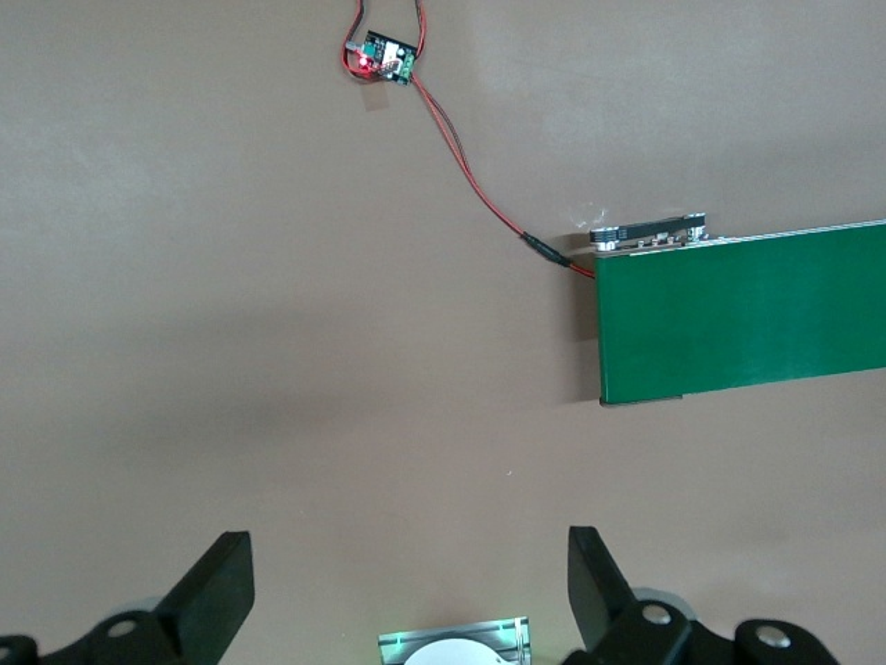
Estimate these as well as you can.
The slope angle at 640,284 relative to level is 2 degrees.
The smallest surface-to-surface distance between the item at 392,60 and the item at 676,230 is 22.2 centimeters.
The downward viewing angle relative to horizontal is 75 degrees.
